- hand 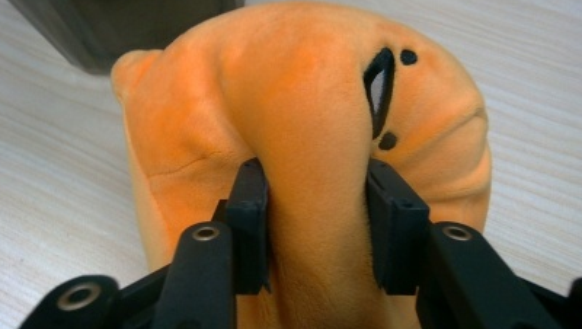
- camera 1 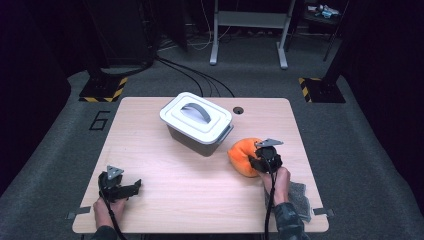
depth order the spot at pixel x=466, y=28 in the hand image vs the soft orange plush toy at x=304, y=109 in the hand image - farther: spot at pixel x=466, y=28 in the hand image
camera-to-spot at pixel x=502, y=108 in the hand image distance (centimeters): 20.8
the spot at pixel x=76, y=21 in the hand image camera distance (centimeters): 15.8
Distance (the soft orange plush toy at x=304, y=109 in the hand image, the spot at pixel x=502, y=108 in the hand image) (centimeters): 18.3
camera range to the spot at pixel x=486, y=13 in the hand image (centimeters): 24.8
